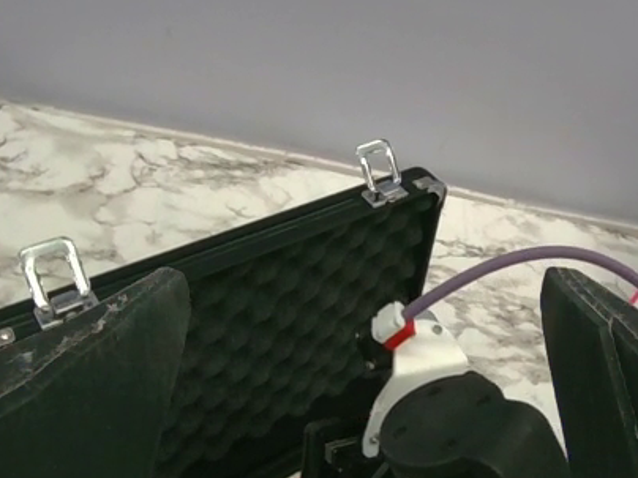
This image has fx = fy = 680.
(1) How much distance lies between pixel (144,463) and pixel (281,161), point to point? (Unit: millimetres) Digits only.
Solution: 660
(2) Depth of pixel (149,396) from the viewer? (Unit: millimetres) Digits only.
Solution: 130
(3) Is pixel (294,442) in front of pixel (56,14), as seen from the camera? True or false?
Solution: true
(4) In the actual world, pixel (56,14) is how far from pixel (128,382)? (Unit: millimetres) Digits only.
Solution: 655
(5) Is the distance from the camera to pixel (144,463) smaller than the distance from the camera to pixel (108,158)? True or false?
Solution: true
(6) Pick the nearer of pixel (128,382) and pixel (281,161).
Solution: pixel (128,382)
